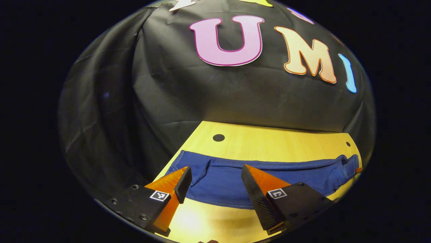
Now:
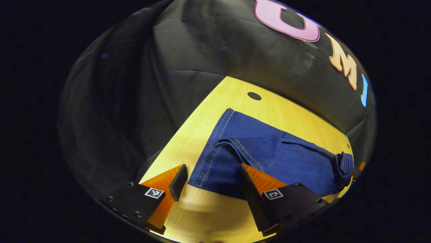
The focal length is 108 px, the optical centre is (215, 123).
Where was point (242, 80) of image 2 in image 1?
[215, 122]
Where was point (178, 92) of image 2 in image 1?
[172, 139]
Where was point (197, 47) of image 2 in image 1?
[171, 103]
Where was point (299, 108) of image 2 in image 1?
[270, 134]
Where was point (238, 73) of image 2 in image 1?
[210, 116]
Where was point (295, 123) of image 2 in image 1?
[256, 155]
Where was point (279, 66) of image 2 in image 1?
[235, 102]
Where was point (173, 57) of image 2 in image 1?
[159, 113]
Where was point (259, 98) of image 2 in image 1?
[222, 138]
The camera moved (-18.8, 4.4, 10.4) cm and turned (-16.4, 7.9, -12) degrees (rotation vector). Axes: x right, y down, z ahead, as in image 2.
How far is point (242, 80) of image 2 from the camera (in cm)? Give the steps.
In image 1: (215, 122)
Lens distortion: too large to triangulate
Estimated depth ≈ 43.0 cm
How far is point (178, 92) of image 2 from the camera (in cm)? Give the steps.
In image 1: (172, 139)
Lens distortion: too large to triangulate
Estimated depth ≈ 53.4 cm
